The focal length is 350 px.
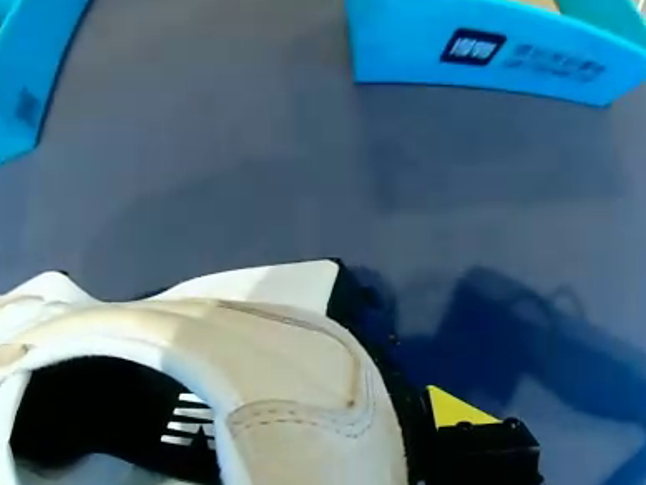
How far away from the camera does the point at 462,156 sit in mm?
330

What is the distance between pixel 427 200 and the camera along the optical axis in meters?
0.320

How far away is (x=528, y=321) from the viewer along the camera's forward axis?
0.989 feet

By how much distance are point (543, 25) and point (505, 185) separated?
6.86 inches

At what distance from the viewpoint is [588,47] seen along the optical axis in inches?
9.46

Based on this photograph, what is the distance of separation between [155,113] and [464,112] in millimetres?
334

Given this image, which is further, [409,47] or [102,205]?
[102,205]

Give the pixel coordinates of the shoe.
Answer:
(175, 416)

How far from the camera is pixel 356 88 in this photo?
0.340m

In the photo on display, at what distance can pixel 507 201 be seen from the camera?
12.74 inches

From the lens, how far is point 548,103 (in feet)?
1.151

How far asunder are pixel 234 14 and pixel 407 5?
0.779ft

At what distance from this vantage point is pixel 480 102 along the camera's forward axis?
34.4cm

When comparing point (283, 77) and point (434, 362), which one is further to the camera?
point (283, 77)

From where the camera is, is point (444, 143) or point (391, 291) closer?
point (391, 291)

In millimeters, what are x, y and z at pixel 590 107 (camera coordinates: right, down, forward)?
(359, -201, 356)

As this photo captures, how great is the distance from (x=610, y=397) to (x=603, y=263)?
0.173m

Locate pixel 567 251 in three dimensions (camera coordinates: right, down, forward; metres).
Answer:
(0.265, 0.007, 0.316)
